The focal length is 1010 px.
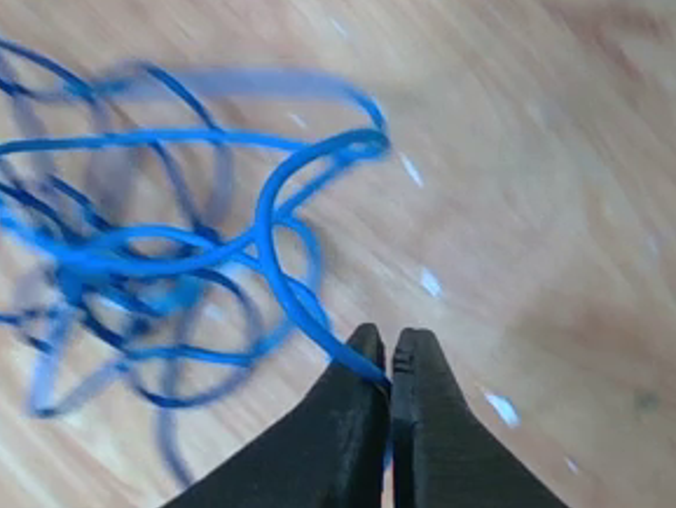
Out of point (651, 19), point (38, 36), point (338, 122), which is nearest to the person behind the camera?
point (651, 19)

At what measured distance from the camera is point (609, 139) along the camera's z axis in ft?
0.563

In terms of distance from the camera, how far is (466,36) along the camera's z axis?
7.13 inches

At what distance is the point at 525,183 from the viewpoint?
17.8cm

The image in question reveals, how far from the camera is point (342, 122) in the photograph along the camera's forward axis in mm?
192

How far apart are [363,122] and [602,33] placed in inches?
1.86

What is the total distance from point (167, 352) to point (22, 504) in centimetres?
5.0

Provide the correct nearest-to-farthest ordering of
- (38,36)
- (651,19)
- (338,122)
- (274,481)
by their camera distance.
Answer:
(274,481), (651,19), (338,122), (38,36)

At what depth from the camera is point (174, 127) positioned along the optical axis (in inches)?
8.13

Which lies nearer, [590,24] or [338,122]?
[590,24]

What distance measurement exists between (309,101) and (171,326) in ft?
0.177

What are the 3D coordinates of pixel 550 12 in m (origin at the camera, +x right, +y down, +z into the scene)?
(0.038, -0.043, 0.175)

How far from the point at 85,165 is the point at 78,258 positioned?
0.020 meters

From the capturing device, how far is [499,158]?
0.590 feet

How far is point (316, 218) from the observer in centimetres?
19.5

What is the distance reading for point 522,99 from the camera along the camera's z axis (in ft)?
0.582

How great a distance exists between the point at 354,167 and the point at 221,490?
0.110 m

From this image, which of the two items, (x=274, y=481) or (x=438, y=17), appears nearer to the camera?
(x=274, y=481)

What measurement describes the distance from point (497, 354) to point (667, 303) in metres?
0.032

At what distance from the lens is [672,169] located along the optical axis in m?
0.167

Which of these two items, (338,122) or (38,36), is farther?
(38,36)

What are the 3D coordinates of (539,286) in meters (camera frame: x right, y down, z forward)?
(0.036, 0.006, 0.178)

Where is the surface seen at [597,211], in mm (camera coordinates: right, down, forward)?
(46, -7, 173)
